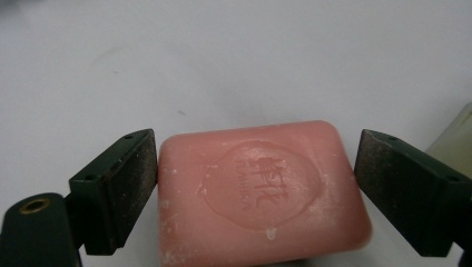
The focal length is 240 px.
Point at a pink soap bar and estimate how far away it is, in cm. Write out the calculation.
Pixel: (261, 205)
Endpoints: (160, 205), (356, 186)
Span in pixels = sqrt((356 - 160)**2 + (205 - 186)**2) = 197 px
Real span ~ 6.6 cm
Depth = focal length * real span / span in pixels = 240 * 6.6 / 197 = 8.0 cm
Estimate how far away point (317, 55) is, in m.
0.163
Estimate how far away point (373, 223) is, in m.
0.108
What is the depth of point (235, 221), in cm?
7.2
